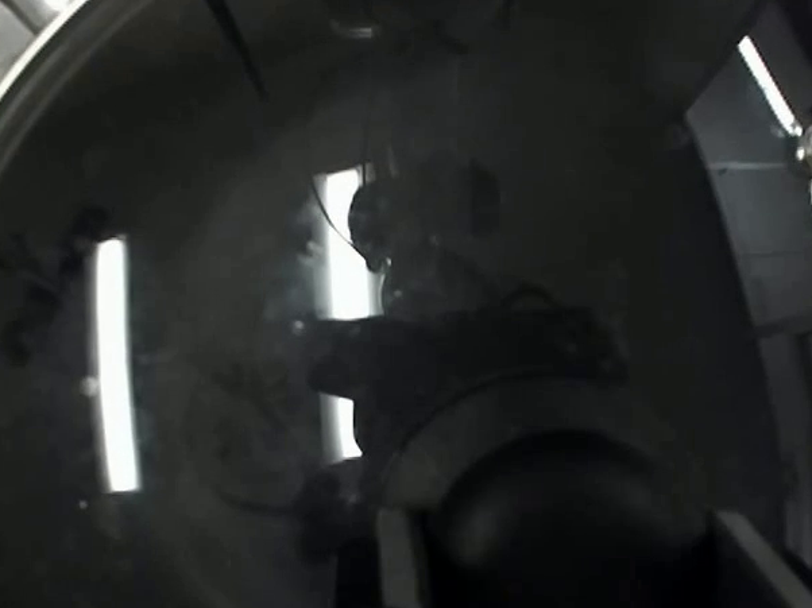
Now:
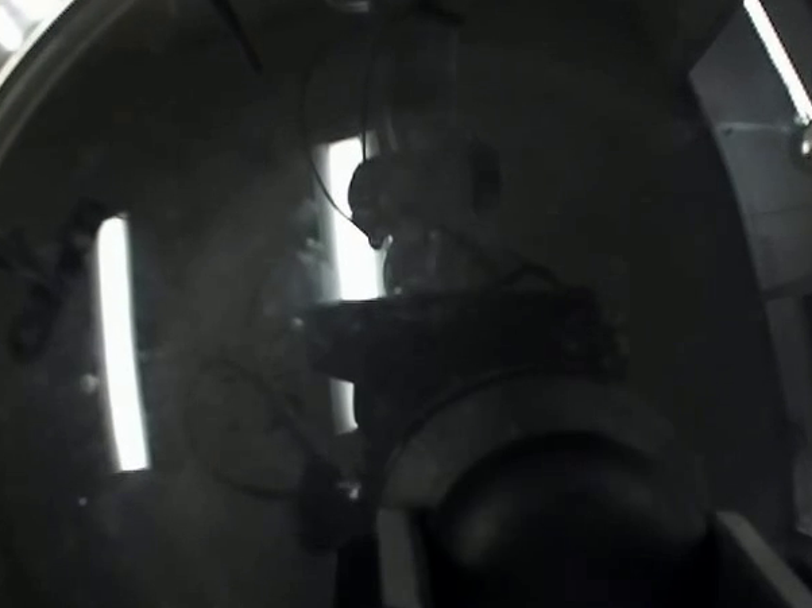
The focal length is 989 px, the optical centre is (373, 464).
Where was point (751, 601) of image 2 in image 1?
on the gripper
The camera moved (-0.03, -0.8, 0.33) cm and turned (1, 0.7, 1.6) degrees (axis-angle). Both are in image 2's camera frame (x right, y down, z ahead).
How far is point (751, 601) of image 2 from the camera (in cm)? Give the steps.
Match in image 1: it moves with the camera, so can't triangulate
Estimated depth ≈ 14.5 cm
